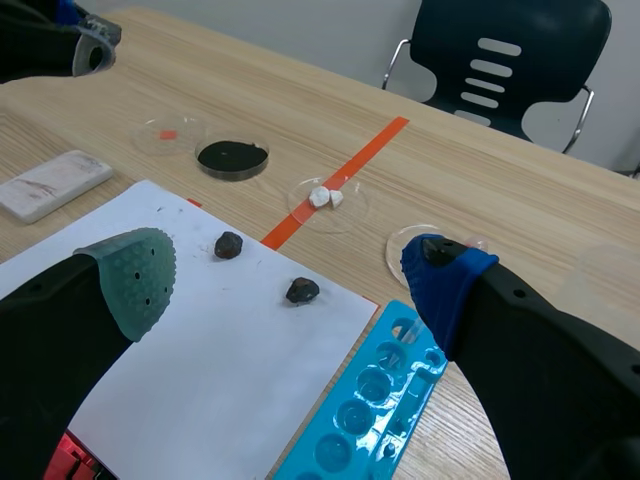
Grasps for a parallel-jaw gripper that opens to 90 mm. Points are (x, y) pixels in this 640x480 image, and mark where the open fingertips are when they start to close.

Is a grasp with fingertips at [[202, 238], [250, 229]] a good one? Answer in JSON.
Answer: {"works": false, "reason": "slips"}

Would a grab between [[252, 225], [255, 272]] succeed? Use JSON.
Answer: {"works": false, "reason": "misses"}

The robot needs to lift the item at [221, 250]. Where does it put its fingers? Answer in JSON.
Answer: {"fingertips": [[203, 252], [253, 245]]}

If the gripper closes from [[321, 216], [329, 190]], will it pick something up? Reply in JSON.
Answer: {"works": true}

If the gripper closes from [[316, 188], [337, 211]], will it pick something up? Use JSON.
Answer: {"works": true}

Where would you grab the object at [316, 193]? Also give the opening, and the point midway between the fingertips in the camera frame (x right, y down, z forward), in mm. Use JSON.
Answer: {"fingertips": [[296, 188], [353, 215]], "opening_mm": 76, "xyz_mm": [-2, -41, 441]}

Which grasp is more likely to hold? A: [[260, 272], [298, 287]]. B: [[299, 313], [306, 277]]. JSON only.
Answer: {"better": "B", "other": "finger_hits_object"}

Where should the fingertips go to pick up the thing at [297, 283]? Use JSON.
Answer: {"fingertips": [[283, 287], [324, 301]]}

